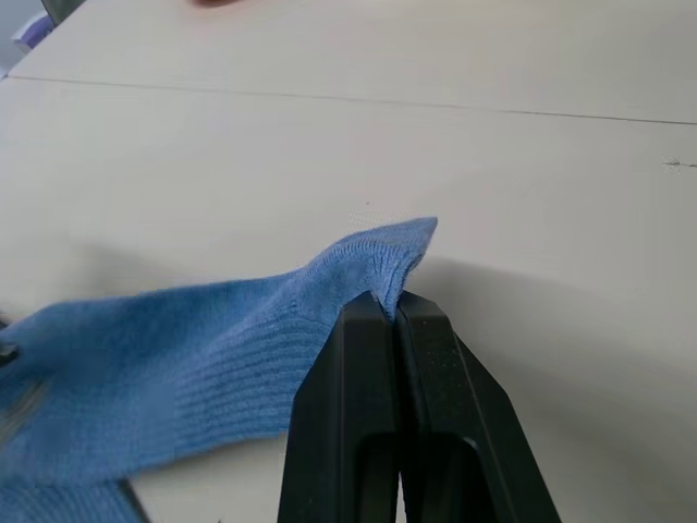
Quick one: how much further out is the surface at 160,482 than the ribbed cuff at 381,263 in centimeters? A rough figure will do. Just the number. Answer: 7
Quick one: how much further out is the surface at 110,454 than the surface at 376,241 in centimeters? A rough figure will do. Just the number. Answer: 6
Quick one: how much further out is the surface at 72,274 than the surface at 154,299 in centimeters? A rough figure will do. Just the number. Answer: 11
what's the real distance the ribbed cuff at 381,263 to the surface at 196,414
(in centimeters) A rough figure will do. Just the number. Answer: 10
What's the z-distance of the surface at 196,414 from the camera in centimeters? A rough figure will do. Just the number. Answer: 15
